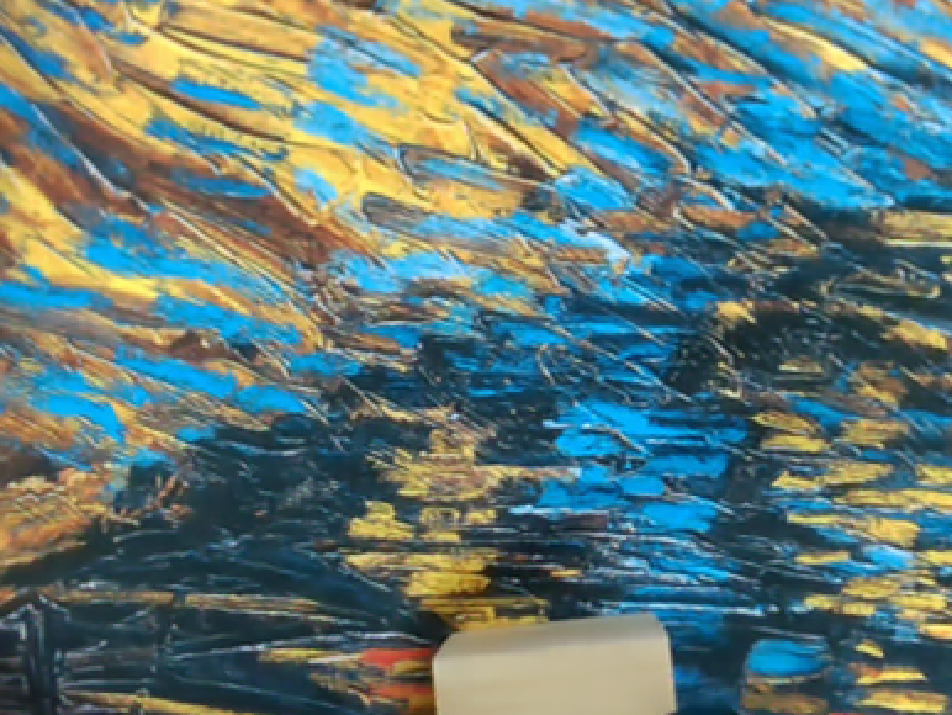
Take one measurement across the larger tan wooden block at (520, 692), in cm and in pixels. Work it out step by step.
True size ≈ 5.9 cm
Edges: (438, 701), (671, 678)
Size in pixels = √((671 − 438)² + (701 − 678)²) = 234 px
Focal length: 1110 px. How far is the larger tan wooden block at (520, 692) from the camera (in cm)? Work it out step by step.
Depth = focal length × true size / size in pixels = 1110 × 5.9 / 234 = 28.0 cm
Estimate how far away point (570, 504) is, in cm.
33.5
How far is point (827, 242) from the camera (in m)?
0.339
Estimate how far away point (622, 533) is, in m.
0.336
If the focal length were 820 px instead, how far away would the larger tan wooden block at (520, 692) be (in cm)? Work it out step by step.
Depth = focal length × true size / size in pixels = 820 × 5.9 / 234 = 20.7 cm
